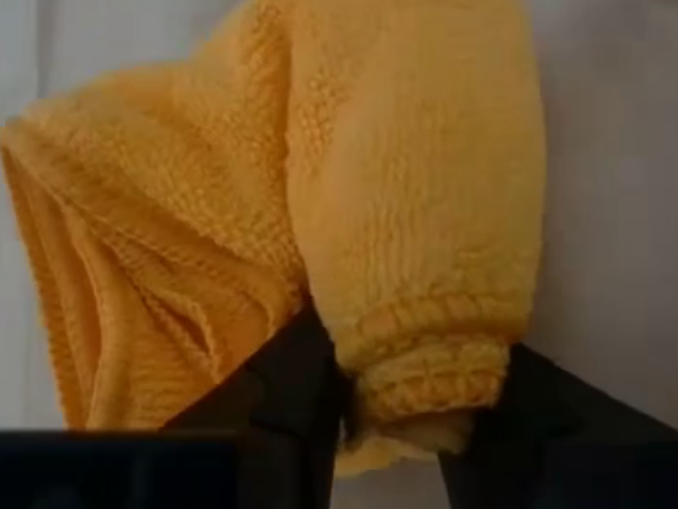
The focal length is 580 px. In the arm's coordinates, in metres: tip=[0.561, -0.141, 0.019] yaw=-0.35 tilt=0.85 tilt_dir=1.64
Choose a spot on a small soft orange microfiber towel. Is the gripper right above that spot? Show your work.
Small soft orange microfiber towel: at (370, 166)
Spot straight below the gripper: (391, 326)
Gap right in the picture ≈ 0.010 m (measured parallel to the ground, though from here the point appears left of the landing spot)
Gap up in the picture ≈ 0.014 m
Picture right, in the arm's axes = (cos(yaw), sin(yaw)) = (cos(-0.35), sin(-0.35)) = (0.939, -0.343)
Picture up, in the arm's axes = (-sin(yaw), cos(yaw)) = (0.343, 0.939)
Move = gap right * picture right + gap up * picture up = 0.010 * (0.939, -0.343) + 0.014 * (0.343, 0.939) = (0.014, 0.010) m
Target = tip + move = (0.561, -0.141) + (0.014, 0.010) = (0.575, -0.131) m
Length of the move = sqrt(0.014^2 + 0.010^2) = 0.017 m
Lined up (within 0.02 m)? 0.017 < 0.02, so yes
